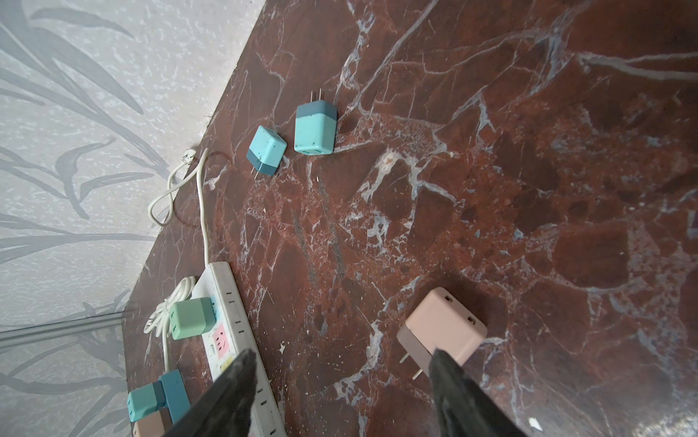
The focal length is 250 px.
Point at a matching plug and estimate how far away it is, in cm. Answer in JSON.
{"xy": [316, 114], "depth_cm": 24.8}
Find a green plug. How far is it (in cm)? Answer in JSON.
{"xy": [192, 317], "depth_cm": 32.0}
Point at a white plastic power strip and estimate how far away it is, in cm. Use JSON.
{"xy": [229, 339], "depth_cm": 31.7}
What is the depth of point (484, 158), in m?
0.178
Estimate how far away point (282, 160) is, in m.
0.321
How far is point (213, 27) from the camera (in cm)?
39.2
